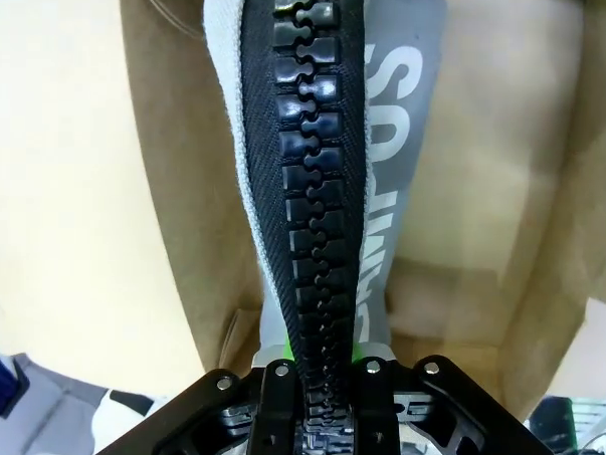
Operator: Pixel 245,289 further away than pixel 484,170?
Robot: Yes
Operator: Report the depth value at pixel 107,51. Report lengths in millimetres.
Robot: 109mm
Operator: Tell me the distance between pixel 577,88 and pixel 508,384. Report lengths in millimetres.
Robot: 174mm
